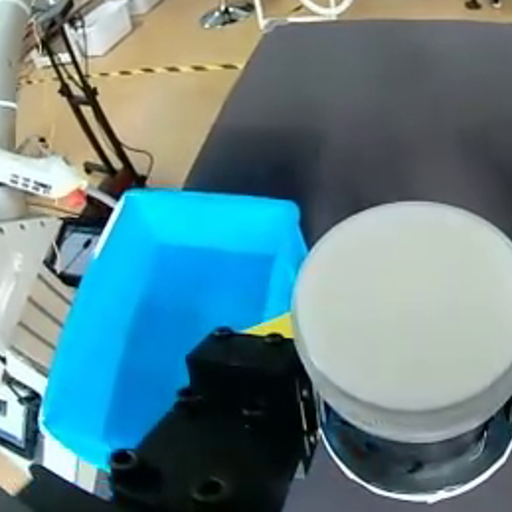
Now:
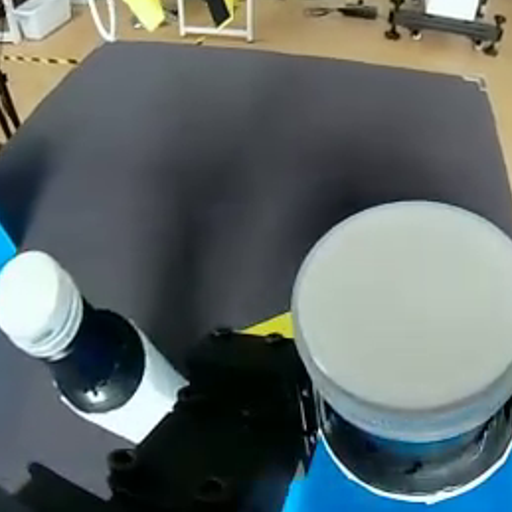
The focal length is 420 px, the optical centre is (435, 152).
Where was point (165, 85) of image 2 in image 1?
[390, 60]
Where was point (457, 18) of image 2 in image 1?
out of view
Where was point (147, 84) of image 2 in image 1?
[367, 60]
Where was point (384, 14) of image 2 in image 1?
out of view
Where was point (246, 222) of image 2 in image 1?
out of view
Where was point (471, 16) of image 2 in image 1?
out of view
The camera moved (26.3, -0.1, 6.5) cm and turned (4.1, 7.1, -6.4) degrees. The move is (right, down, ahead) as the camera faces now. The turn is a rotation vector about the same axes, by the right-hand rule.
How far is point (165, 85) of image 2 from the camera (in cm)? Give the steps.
Same point in image 1: (390, 60)
Lens distortion: too large to triangulate
Depth by eye ≈ 49.9 cm
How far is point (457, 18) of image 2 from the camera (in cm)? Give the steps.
Same point in image 1: out of view, so can't triangulate
Depth by eye ≈ 235.4 cm
